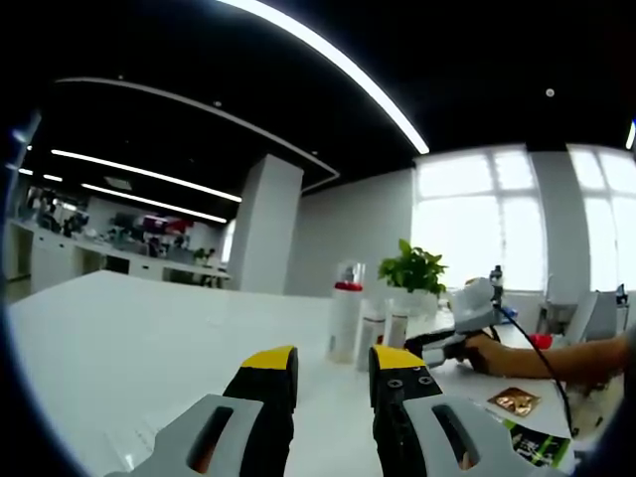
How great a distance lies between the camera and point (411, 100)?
180.0 centimetres

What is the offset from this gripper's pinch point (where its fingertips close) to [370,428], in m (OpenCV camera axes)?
(0.040, 0.109, 0.012)

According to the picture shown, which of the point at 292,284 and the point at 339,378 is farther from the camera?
the point at 292,284

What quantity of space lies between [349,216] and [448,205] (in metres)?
1.590

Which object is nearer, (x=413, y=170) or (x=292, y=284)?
(x=413, y=170)

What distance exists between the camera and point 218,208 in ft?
15.599

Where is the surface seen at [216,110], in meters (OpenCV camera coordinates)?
(-1.376, -1.721, 1.880)

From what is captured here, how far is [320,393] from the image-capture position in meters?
0.201

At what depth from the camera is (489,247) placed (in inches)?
71.72

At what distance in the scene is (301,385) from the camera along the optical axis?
0.701ft

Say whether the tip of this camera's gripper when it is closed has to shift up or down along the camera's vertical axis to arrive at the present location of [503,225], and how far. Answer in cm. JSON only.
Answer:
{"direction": "up", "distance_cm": 34.2}

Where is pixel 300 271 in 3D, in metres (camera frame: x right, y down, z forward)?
(-0.526, 0.385, 3.945)

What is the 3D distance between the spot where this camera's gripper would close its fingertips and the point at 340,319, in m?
0.197

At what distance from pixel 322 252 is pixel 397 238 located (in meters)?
1.395

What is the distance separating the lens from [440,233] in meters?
2.270

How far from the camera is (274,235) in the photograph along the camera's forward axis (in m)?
2.971

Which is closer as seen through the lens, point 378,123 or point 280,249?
point 378,123

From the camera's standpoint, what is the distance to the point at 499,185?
1.785 metres

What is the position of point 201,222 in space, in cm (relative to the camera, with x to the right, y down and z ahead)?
(-308.5, -71.0, 441.0)

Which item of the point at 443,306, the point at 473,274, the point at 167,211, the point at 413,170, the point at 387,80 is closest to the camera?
the point at 443,306

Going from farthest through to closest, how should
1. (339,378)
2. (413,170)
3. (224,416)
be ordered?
1. (413,170)
2. (339,378)
3. (224,416)

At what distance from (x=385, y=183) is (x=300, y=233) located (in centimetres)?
198.6

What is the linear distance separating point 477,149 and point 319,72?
2151 millimetres

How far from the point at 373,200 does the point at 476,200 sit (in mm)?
1536

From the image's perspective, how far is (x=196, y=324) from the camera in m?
0.344

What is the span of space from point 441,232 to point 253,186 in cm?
268.1

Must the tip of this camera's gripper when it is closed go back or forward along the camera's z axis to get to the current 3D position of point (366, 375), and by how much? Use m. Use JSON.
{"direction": "forward", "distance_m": 0.135}
